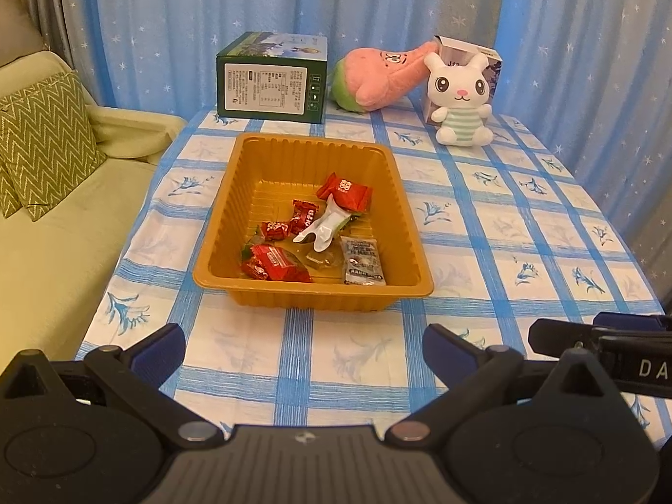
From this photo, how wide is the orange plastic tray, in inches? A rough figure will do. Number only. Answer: 8
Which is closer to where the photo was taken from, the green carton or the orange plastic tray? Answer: orange plastic tray
